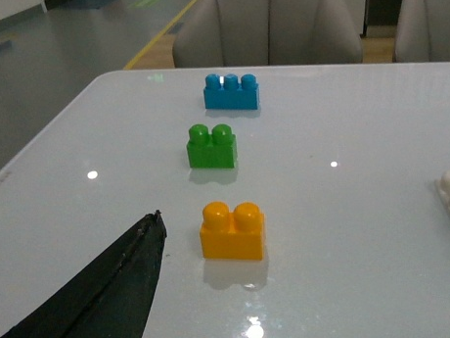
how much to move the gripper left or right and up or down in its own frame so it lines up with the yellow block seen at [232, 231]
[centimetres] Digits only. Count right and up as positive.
(-5.2, -22.0)
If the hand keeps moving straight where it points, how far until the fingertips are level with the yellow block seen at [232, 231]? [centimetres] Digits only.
20.9
